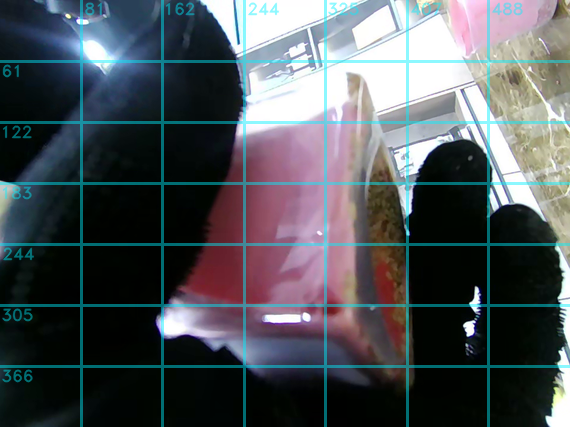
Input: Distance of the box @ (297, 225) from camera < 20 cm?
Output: yes
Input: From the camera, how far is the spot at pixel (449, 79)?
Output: Looks like 75.0 cm.
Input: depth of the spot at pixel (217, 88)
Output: Approximately 6.6 cm.
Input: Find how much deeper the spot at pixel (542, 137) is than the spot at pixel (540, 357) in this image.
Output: by 29.2 cm
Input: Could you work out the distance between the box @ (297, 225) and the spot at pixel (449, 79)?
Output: Around 84.5 cm, point to point.
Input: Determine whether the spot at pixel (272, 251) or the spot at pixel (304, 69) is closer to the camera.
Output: The spot at pixel (272, 251), I think.
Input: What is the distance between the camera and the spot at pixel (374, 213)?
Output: 8.4 cm from the camera.
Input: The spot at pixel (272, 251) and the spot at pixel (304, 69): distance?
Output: That's roughly 100.2 cm.
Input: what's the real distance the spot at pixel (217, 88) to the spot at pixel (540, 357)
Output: 11.5 cm
